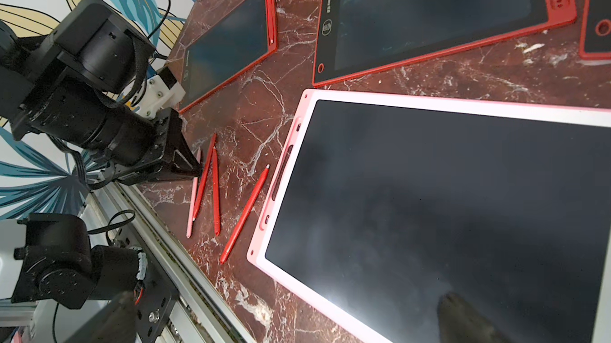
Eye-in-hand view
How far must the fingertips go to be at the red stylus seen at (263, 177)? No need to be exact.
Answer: 257 millimetres
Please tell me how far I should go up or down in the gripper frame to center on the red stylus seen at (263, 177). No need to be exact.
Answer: down 110 millimetres
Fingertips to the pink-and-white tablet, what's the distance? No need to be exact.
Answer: 185 millimetres
